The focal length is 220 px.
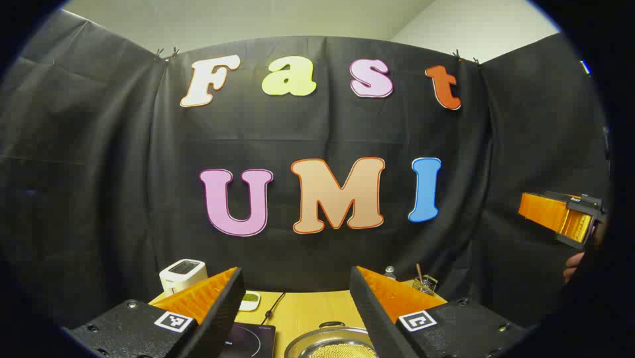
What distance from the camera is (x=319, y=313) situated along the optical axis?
0.555 metres

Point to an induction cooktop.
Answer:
[244, 357]

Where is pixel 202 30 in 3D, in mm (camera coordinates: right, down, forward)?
(-920, -1408, 1154)

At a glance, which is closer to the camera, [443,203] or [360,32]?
[443,203]

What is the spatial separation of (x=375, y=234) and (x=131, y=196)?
3.089 ft

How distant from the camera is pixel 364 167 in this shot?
2.345 feet

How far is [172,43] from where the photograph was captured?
1135mm

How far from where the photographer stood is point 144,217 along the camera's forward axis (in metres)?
0.638

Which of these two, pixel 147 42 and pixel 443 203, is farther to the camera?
pixel 147 42

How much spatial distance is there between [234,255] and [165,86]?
0.855 meters

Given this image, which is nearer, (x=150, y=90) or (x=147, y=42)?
(x=150, y=90)

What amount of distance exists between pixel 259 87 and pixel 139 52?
628 millimetres

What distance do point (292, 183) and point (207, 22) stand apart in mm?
1779

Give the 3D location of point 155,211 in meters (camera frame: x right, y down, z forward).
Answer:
(-0.632, 0.153, 0.648)

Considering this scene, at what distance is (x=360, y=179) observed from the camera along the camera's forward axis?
0.713 meters

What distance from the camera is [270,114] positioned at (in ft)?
2.277

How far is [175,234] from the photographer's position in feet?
2.156

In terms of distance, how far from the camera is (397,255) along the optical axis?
2.411 ft
